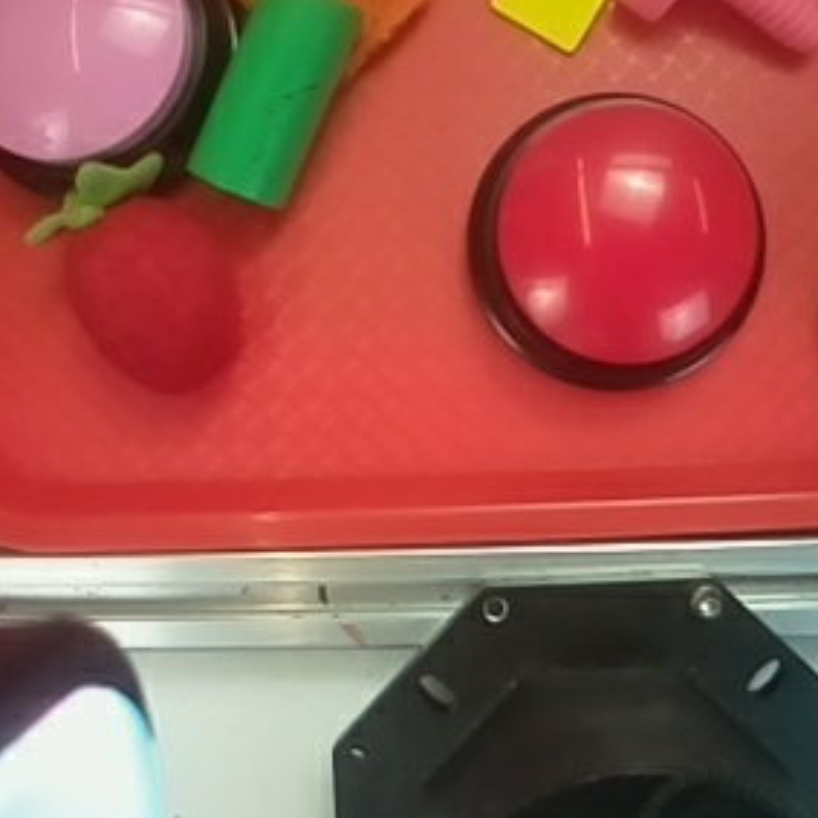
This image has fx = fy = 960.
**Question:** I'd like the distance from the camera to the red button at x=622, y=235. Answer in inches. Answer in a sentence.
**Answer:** The depth of the red button at x=622, y=235 is 10.0 in.

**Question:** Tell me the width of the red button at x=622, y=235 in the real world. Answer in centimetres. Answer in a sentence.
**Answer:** The true width of the red button at x=622, y=235 is 8.2 cm.

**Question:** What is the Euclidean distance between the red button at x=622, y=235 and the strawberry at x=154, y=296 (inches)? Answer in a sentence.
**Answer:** The red button at x=622, y=235 and the strawberry at x=154, y=296 are 4.8 in apart.

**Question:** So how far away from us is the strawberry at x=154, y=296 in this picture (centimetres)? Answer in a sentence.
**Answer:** The strawberry at x=154, y=296 is at a depth of 24.4 cm.

